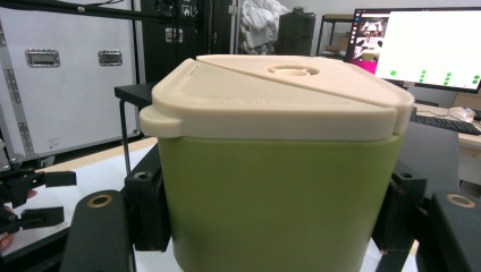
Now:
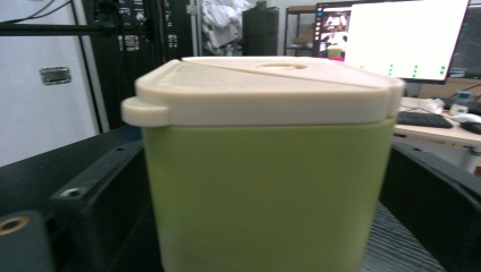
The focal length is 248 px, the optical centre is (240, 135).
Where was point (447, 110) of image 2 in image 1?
[477, 121]
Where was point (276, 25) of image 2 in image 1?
[311, 30]
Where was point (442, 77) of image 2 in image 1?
[475, 86]
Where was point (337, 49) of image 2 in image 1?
[371, 53]
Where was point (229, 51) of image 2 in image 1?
[264, 52]
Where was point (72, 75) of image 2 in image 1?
[123, 59]
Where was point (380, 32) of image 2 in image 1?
[415, 39]
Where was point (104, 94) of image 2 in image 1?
[148, 79]
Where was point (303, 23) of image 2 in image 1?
[337, 31]
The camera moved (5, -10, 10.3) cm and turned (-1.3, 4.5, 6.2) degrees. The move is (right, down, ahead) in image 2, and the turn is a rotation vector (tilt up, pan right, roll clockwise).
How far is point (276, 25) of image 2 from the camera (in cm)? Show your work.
Match in image 1: (311, 30)
Lens distortion: small
Corrected for the turn = (311, 30) rotated by (1.3, -4.5, -6.2) degrees = (279, 19)
Shift in y = 19 - 25 = -6 px, too small to triangulate
Depth by eye ≈ 223.1 cm
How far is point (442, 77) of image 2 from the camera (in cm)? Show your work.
Match in image 1: (475, 86)
Lens distortion: small
Corrected for the turn = (475, 86) rotated by (1.3, -4.5, -6.2) degrees = (435, 61)
Shift in y = 61 - 77 = -16 px
Pixels from centre = 61 - 135 = -74 px
Depth = (focal length × move down - pixels from centre × move ahead) / shift = (248 × (-10) - (-74) × 10.3) / (-16) = (-2480 - (-762.2)) / (-16) = -1717.8 / (-16) = 107.4 cm
